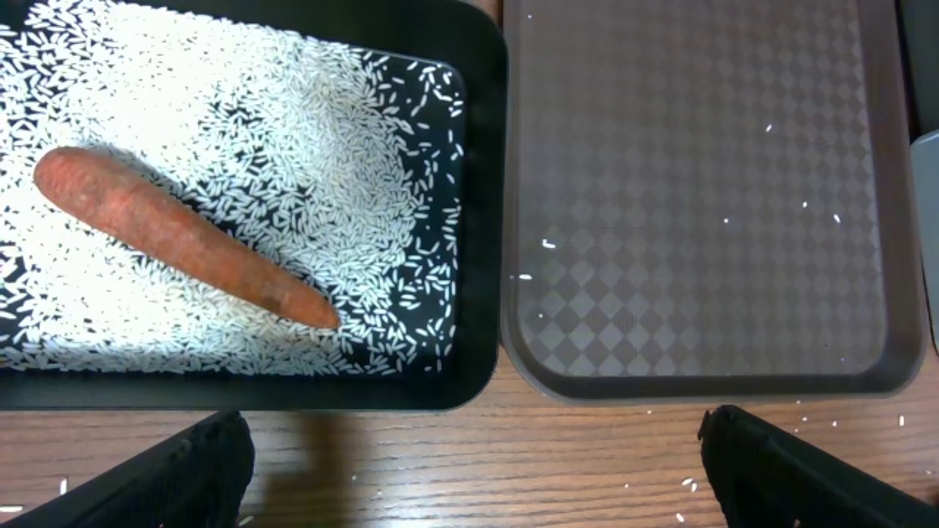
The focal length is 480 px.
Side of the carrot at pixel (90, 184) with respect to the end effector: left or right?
Left.

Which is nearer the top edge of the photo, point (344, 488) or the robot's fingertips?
The robot's fingertips.

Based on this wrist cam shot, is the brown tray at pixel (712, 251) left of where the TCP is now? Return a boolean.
False

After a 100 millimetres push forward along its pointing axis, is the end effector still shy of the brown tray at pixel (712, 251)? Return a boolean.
True

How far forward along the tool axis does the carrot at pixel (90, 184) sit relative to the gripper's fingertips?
10.5 centimetres.

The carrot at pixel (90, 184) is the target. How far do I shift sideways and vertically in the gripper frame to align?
Left 14.6 centimetres, up 2.0 centimetres.

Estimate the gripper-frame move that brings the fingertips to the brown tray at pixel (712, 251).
Right 14.7 centimetres, down 4.8 centimetres, forward 19.4 centimetres.

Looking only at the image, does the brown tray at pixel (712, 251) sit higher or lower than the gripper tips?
Higher.

